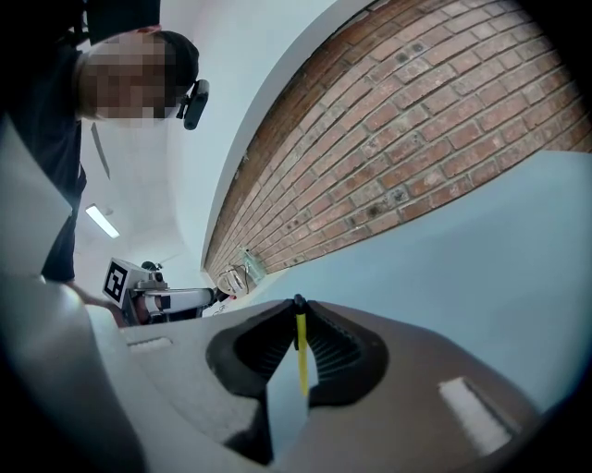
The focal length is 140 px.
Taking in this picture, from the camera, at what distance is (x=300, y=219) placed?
2.116 feet

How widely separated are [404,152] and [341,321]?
18.08 inches

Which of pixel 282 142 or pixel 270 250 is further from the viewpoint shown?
pixel 270 250

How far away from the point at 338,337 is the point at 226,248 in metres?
1.586

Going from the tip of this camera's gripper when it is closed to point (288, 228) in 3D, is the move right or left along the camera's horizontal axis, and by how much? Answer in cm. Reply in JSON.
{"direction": "left", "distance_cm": 5.3}

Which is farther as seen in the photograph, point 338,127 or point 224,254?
point 224,254

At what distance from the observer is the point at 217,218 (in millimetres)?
1164

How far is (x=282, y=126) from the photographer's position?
1.654 ft

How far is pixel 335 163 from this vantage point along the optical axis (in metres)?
0.453

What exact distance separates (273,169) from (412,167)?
54.9 centimetres

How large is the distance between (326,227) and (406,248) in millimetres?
327

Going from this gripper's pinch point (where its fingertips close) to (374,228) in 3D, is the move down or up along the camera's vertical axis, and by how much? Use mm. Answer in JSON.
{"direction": "up", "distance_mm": 64}

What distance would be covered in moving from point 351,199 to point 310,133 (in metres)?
0.285

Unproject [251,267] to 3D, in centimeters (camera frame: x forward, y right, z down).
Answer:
(92.8, -33.6, 24.7)

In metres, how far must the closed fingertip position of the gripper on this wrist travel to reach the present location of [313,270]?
0.481

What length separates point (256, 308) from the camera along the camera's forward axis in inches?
3.63

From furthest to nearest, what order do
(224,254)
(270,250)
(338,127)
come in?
(224,254), (270,250), (338,127)

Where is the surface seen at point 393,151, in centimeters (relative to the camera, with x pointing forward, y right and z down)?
(33.3, 27.2, -23.2)

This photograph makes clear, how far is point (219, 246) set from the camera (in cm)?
154.1

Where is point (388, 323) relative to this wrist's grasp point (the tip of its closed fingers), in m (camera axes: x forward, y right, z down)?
(-0.041, 0.058, 0.000)

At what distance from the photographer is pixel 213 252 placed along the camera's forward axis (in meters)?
1.853

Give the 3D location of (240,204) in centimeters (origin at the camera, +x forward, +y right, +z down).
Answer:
(91.2, -40.8, -18.6)

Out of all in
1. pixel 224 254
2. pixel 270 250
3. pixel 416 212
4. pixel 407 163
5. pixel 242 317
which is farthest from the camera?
pixel 224 254

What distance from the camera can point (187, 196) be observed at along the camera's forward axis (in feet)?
4.150

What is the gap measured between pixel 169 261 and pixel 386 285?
416.2 centimetres

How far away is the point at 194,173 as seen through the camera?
0.915 m

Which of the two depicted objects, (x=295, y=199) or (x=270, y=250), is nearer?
(x=295, y=199)
